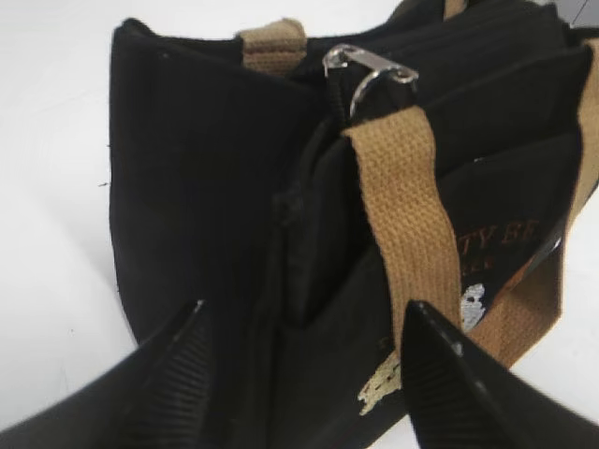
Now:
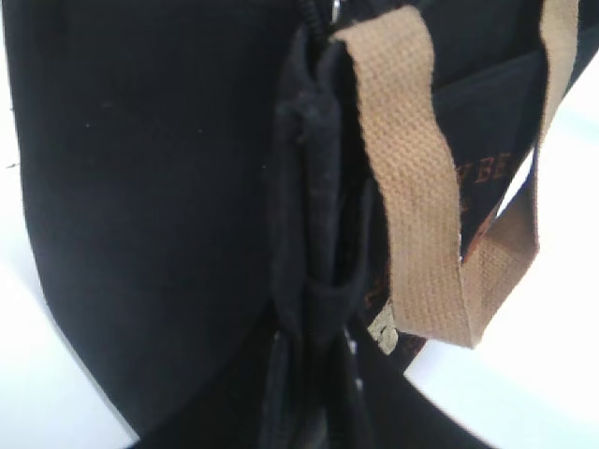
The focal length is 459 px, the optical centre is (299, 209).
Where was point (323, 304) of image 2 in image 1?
moved
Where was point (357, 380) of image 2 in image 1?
on the gripper
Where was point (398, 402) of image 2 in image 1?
on the gripper
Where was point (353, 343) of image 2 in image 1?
on the gripper
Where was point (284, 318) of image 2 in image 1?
on the gripper
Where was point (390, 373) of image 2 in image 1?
on the gripper
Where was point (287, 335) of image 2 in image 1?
on the gripper
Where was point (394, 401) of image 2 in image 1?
on the gripper
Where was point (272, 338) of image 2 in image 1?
on the gripper
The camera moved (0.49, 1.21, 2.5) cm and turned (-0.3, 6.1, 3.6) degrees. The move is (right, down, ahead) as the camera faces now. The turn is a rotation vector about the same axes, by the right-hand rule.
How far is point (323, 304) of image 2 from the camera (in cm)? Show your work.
Match in image 1: it moved, so can't triangulate
Estimated depth ≈ 9.3 cm
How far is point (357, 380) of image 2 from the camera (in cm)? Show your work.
Match in image 1: it moves with the camera, so can't triangulate
Estimated depth ≈ 8.0 cm
